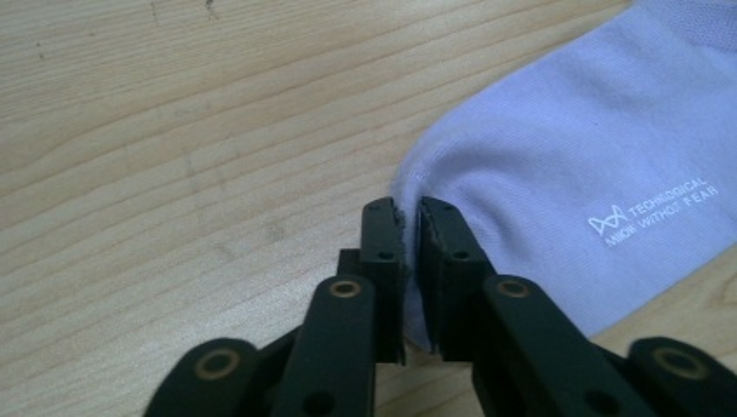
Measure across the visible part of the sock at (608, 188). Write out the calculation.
Physical size ≈ 7.9 cm
Opposite edges: (536, 62), (665, 288)
Size in pixels = √((665 − 536)² + (288 − 62)²) = 260 px
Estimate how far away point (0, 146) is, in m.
0.126
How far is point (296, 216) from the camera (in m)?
0.119
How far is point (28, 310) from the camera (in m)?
0.108
